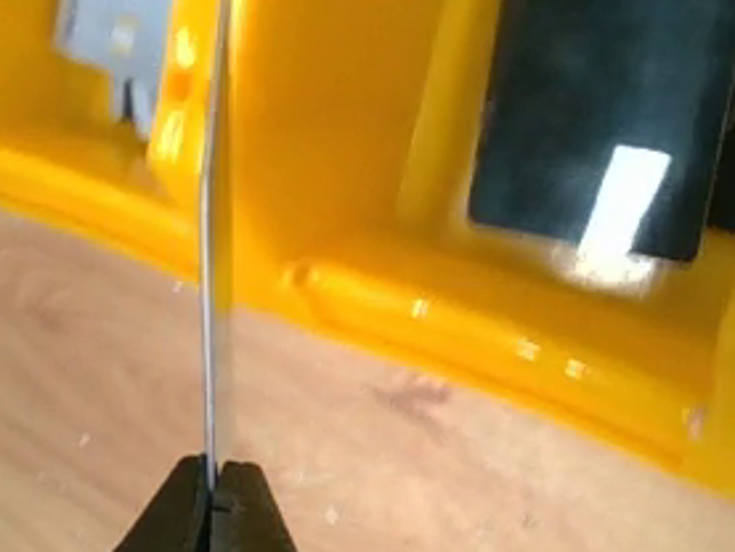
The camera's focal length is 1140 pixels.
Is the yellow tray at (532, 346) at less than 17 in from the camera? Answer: Yes.
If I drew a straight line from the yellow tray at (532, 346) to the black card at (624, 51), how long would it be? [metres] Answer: 0.068
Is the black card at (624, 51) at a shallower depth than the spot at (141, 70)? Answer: Yes.
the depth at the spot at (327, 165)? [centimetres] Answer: 25.9
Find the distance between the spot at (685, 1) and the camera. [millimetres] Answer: 249
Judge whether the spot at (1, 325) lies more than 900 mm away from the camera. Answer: No.
